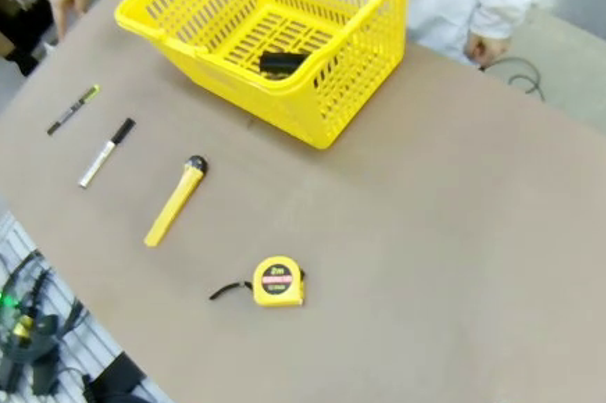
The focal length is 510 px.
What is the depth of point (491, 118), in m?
0.624
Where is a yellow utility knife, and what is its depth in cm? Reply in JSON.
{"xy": [195, 170], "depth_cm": 67.7}
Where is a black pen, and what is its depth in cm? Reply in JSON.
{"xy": [86, 97], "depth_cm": 81.1}
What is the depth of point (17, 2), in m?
2.040
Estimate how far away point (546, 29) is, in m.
1.739
